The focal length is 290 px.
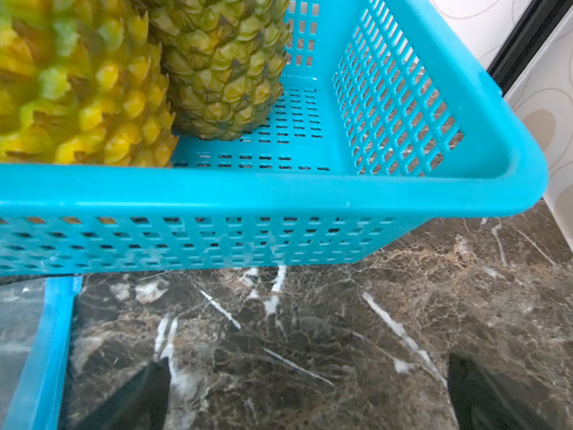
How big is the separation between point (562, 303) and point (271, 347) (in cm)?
20.4

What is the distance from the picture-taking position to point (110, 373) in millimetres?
147

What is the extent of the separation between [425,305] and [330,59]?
0.726 feet

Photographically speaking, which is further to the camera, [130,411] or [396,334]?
[396,334]

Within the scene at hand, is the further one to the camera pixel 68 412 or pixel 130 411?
pixel 68 412

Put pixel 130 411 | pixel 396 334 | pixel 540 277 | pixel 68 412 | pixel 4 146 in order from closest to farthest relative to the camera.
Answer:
pixel 130 411
pixel 4 146
pixel 68 412
pixel 396 334
pixel 540 277

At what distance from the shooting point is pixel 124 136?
0.135 metres

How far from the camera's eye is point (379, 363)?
0.160m

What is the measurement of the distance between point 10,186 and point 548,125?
0.464m

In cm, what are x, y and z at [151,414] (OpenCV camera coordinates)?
(-3.9, 5.4, 9.0)

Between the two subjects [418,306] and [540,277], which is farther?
[540,277]

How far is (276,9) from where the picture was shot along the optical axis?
0.180 meters

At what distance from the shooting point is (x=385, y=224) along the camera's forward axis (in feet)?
0.419

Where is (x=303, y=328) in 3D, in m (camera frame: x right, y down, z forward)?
(0.011, 0.060, 0.166)

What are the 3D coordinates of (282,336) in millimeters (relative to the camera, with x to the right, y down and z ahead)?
(-1, 62, 163)

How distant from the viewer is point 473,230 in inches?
8.58

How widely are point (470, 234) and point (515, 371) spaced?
3.50 inches

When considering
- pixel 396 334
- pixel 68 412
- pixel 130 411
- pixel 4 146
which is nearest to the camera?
pixel 130 411

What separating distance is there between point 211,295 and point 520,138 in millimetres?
164

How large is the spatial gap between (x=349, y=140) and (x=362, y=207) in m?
0.166

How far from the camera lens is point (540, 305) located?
188mm

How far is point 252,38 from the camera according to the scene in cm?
17.2

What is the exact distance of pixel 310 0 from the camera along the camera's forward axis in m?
0.253
